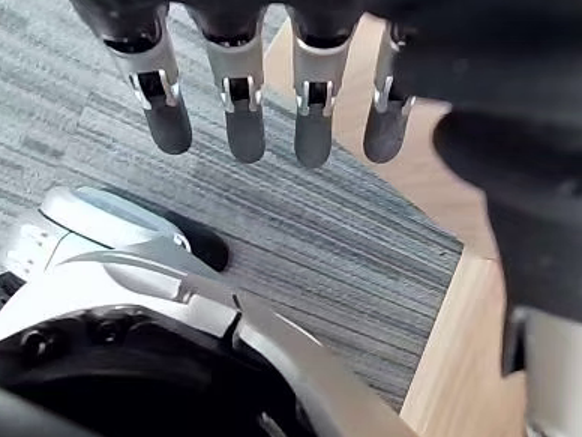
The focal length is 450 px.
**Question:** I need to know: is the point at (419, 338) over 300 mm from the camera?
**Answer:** Yes.

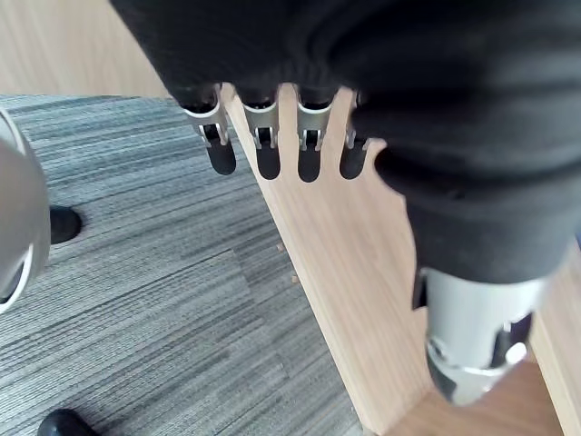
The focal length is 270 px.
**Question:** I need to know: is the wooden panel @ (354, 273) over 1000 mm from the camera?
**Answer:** No.

